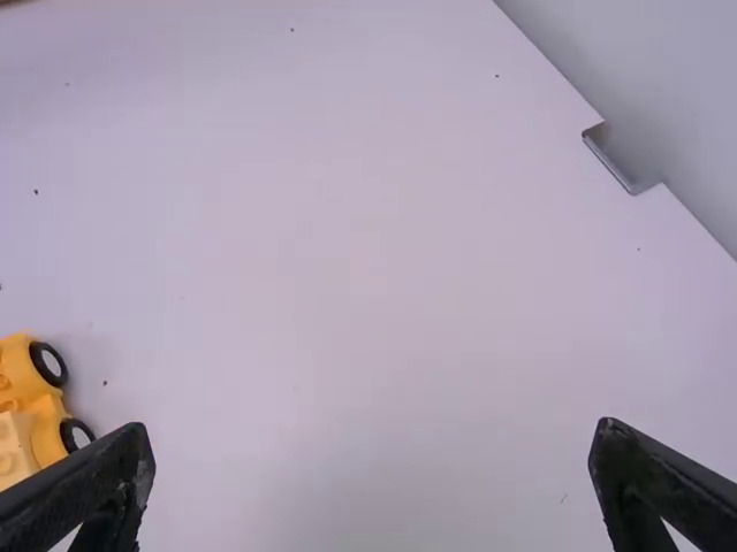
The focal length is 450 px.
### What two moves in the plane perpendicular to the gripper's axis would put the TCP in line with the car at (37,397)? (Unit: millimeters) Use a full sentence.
Move the gripper 172 millimetres to the left and 81 millimetres down.

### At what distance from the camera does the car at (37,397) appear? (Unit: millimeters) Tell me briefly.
Close to 229 millimetres.

